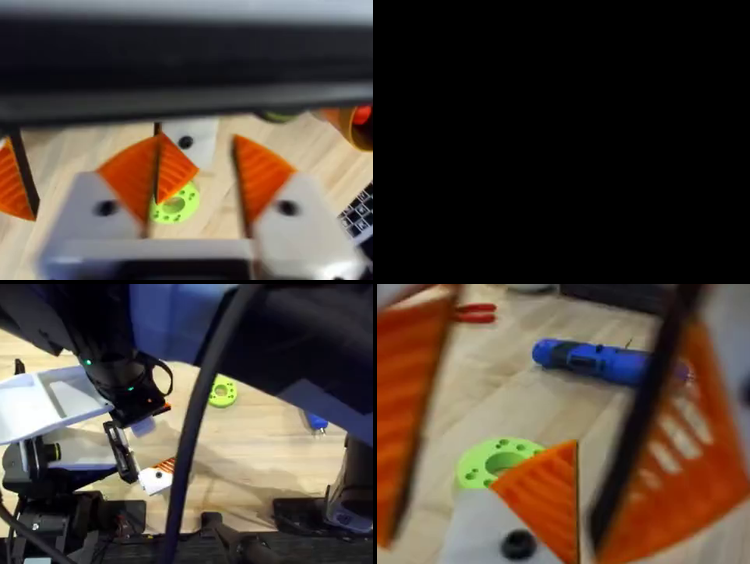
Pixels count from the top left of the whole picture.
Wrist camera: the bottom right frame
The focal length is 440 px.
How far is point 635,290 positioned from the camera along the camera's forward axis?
0.789 meters

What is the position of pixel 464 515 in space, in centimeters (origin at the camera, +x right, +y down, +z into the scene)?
(-3.1, 2.9, 14.1)

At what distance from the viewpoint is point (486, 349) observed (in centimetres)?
65.9

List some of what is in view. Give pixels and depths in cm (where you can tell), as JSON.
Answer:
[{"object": "orange wedge", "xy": [546, 496], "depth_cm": 18.3}, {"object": "blue screwdriver", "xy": [595, 359], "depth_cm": 57.1}, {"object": "green ring", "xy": [496, 463]}]

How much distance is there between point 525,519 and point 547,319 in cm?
62.7

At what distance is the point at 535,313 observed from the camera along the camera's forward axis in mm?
784

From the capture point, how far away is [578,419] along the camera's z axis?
51.4 cm

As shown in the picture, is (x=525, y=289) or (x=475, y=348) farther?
(x=525, y=289)

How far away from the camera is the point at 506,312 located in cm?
78.5

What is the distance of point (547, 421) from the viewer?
50.7cm

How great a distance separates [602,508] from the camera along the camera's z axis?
140mm

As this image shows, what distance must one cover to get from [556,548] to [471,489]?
0.129 ft

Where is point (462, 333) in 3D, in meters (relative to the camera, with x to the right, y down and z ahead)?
(-0.156, -0.141, 0.704)

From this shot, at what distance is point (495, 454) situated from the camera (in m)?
0.421

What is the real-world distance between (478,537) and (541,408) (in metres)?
0.369

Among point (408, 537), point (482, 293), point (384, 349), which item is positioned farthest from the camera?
point (482, 293)

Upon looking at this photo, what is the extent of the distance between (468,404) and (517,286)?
1.312ft

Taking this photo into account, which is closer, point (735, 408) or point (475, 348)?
point (735, 408)
